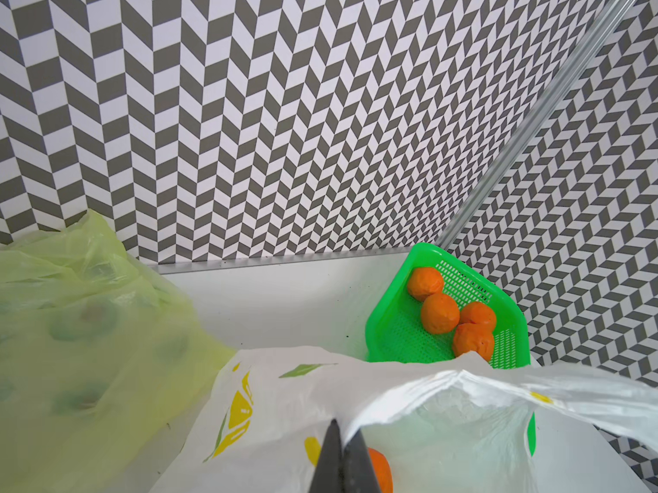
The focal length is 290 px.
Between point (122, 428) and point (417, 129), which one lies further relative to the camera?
point (417, 129)

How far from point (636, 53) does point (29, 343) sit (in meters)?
1.011

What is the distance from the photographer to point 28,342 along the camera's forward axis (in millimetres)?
302

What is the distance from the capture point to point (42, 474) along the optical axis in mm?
247

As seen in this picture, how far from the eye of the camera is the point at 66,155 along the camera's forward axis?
12.72 inches

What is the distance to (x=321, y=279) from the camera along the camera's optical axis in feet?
1.913

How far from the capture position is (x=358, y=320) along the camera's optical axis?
1.775 feet

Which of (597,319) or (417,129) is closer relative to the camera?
(417,129)

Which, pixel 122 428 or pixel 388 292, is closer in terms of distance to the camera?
pixel 122 428

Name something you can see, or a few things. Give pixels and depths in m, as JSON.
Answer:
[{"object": "green basket", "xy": [396, 344], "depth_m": 0.511}]

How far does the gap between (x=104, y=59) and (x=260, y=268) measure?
0.335 metres

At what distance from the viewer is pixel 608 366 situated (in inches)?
23.30

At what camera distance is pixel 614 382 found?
0.504ft

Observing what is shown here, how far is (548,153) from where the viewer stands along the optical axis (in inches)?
26.25

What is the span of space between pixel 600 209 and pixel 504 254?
20.7 cm

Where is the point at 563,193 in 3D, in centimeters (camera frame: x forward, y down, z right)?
(64.7, -10.9, 51.5)

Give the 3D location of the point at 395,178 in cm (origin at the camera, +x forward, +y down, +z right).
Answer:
(59.7, -12.6, 13.7)

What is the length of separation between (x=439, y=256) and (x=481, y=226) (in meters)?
0.301
